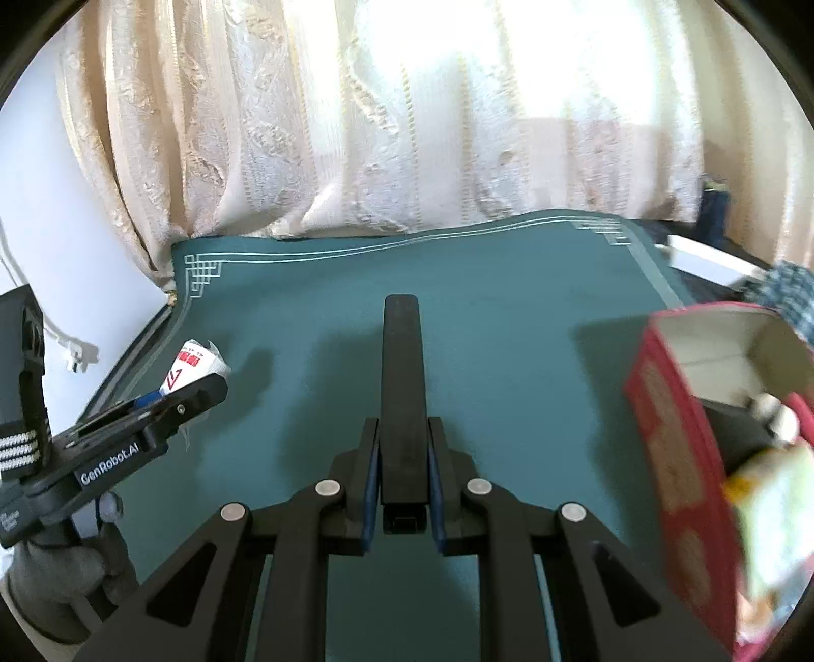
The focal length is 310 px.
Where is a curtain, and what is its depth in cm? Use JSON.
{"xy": [407, 127], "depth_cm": 30.8}
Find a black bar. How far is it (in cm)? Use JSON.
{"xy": [401, 386], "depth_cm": 11.4}
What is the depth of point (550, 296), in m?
0.275
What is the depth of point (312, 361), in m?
0.293
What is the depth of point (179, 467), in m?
0.229
